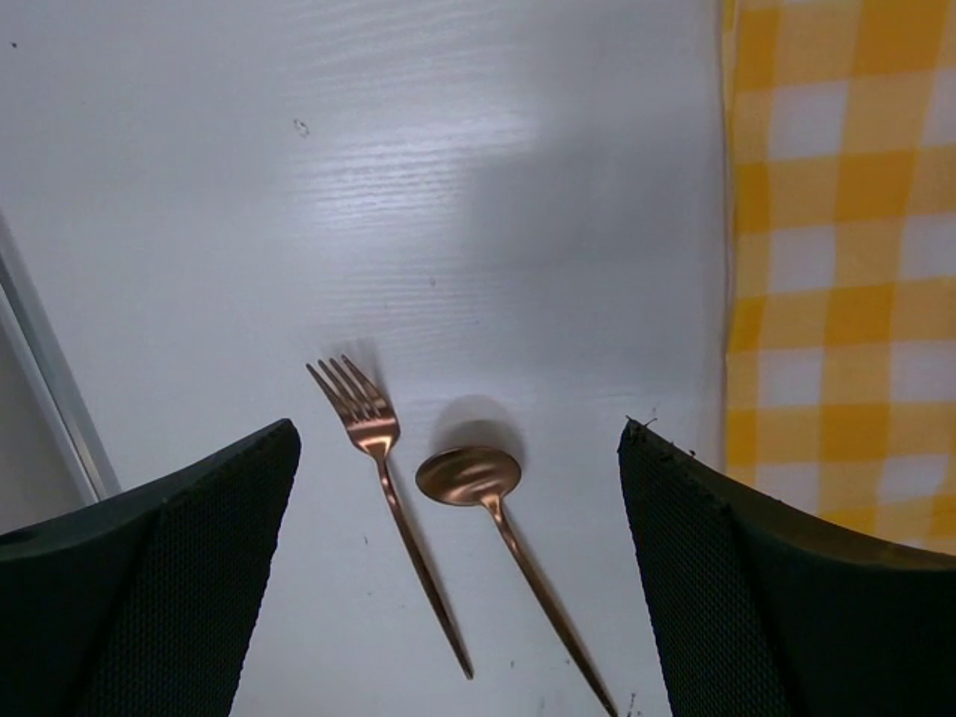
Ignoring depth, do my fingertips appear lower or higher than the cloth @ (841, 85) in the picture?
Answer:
In the picture, the fingertips appear lower than the cloth @ (841, 85).
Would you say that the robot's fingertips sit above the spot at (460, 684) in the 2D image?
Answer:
Yes.
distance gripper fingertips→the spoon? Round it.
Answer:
13 centimeters, roughly.
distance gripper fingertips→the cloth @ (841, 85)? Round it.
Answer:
18 centimeters, roughly.
